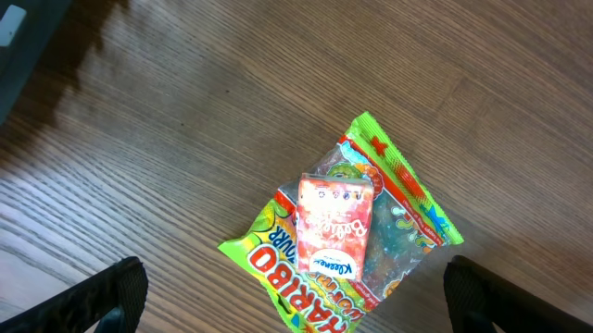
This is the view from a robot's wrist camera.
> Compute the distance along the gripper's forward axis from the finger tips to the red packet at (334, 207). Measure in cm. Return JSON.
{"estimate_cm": 11}
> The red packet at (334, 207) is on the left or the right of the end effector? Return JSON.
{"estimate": "right"}
